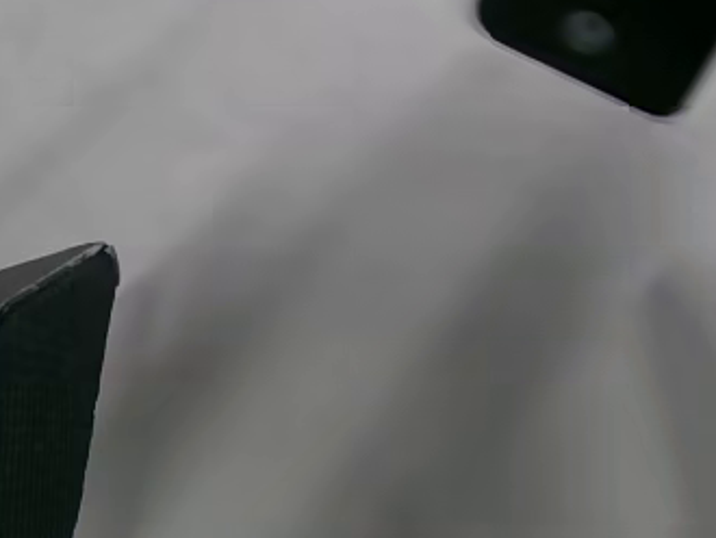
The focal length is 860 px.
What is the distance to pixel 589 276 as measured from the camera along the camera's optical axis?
124mm

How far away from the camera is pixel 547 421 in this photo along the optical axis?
0.113 meters

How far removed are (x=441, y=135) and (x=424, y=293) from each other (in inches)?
1.12

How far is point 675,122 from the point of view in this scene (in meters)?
0.138

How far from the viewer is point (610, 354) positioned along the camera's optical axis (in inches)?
4.62

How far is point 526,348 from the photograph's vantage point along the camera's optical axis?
4.64 inches

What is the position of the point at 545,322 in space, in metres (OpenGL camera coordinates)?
(0.026, -0.007, -0.120)

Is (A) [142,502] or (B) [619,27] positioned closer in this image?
(A) [142,502]

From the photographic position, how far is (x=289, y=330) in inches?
4.66

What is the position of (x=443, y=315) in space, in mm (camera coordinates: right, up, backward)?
(12, -6, -120)

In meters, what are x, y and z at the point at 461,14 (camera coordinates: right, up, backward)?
(0.018, 0.045, -0.148)

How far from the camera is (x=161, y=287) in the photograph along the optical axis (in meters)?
0.121

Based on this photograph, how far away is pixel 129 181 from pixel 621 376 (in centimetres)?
7.6

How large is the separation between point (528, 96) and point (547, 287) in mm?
35

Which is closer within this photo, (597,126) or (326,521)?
(326,521)

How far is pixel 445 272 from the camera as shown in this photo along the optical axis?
0.123 m

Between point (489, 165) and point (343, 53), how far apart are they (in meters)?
0.032

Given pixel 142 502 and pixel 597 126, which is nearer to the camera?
pixel 142 502

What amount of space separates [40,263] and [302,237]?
43 millimetres

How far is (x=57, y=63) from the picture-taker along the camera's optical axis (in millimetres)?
139

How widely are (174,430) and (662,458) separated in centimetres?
6.2
